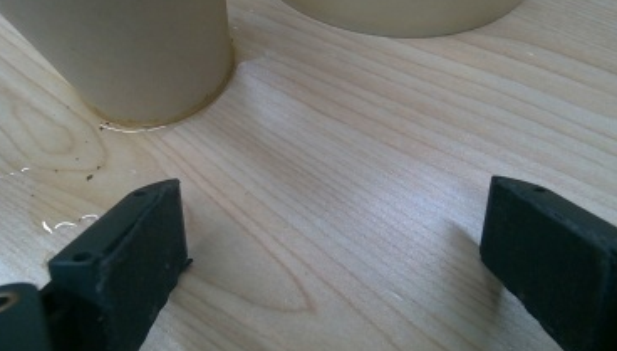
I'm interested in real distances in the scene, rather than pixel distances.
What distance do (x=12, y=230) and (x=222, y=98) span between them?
0.073 m

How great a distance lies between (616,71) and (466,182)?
3.15 inches

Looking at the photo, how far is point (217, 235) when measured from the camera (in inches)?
4.07

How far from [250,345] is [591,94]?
0.461 ft

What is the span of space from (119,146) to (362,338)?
0.093 m

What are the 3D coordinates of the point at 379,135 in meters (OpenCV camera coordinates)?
(0.023, -0.013, 0.120)

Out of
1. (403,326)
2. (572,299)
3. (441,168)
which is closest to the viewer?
(572,299)

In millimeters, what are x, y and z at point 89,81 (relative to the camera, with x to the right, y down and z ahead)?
(-62, -26, 101)

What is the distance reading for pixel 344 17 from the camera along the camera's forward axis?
13.9 cm

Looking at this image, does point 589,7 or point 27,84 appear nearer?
point 27,84

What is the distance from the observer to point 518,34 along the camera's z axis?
0.471 feet

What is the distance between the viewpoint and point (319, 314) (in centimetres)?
9.4

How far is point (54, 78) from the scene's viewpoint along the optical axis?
12.9cm

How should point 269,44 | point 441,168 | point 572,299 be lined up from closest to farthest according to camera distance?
point 572,299 → point 441,168 → point 269,44

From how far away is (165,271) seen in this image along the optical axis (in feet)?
0.246

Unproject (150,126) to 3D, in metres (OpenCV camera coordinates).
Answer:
(-0.053, -0.016, 0.120)

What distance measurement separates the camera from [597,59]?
0.138 meters

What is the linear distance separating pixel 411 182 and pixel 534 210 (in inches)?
1.68

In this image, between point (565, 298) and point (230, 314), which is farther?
point (230, 314)

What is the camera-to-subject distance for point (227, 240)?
0.103 m

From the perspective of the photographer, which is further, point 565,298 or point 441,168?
point 441,168

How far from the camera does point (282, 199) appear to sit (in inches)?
4.30

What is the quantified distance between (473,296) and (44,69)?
16.1cm
